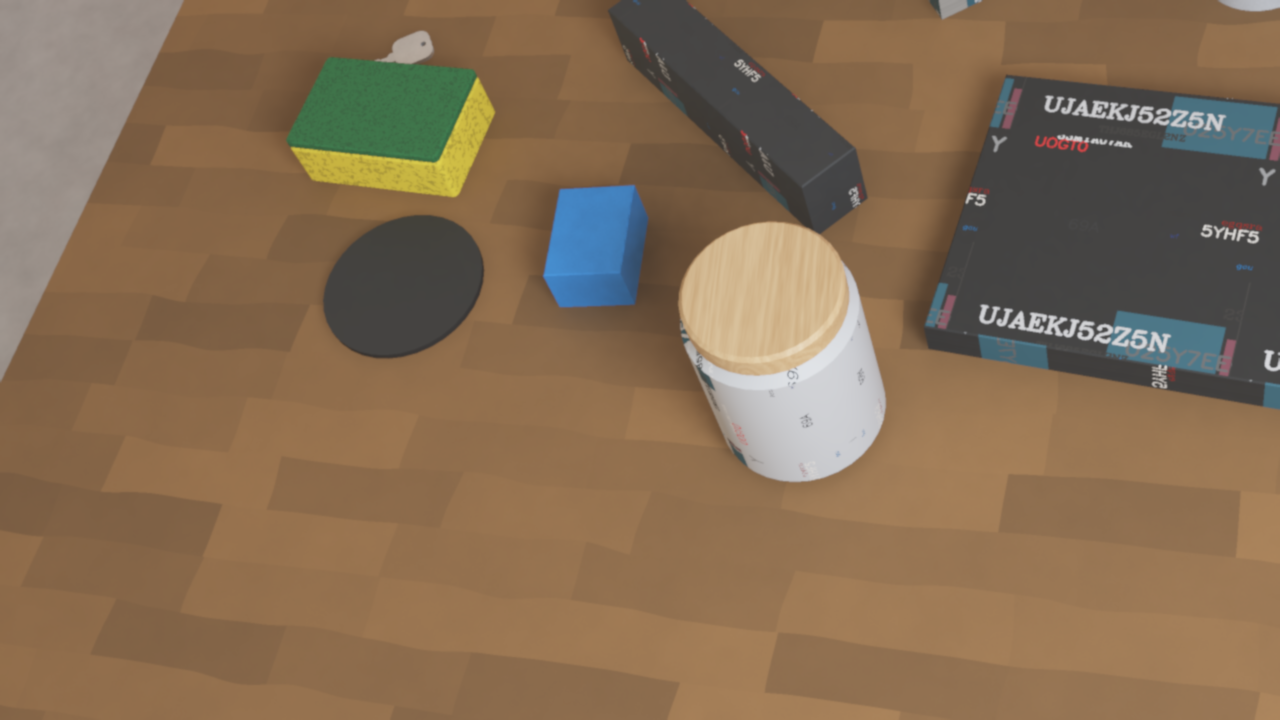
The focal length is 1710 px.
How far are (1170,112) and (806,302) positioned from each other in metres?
0.26

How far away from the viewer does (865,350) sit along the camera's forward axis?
815 mm

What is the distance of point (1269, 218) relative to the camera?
85.2 centimetres

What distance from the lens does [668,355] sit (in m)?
0.93

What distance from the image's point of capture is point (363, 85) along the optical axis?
104.1cm

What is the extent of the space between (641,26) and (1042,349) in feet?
1.02

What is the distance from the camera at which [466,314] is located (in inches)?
38.43

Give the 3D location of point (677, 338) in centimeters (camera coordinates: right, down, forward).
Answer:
(2.0, -1.2, 93.3)

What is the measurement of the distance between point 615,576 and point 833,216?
235mm

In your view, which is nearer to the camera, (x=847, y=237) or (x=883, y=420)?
(x=883, y=420)

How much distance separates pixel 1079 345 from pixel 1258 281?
0.299ft

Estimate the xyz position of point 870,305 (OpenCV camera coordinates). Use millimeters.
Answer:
(123, -29, 912)

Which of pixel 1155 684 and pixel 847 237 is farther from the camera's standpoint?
pixel 847 237

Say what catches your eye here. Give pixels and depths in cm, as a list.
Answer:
- coaster [403,286]: 99.6 cm
- block [596,246]: 93.9 cm

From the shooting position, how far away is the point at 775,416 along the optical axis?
80.7cm

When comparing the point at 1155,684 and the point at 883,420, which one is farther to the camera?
the point at 883,420

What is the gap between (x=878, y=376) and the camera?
0.85 metres

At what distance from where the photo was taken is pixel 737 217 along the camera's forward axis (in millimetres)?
966
